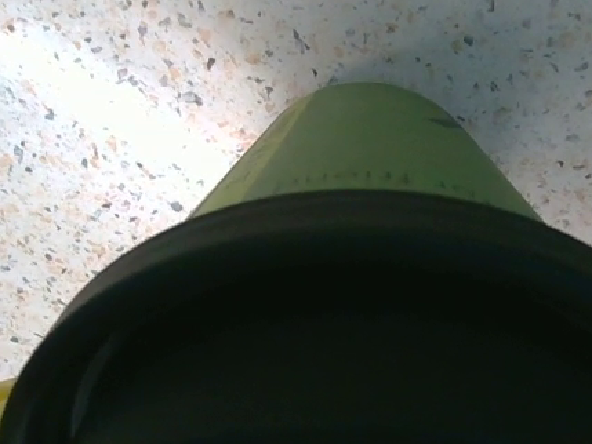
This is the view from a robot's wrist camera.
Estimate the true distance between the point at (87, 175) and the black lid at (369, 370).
About 149 millimetres
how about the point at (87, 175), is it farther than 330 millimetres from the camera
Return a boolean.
False
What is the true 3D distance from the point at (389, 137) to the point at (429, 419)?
About 52 millimetres
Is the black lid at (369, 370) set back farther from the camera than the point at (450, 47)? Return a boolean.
False
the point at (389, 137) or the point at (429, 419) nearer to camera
The point at (429, 419)
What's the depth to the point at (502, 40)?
About 138 millimetres
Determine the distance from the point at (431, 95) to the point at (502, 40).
About 24 millimetres
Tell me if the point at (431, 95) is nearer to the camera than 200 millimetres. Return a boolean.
True
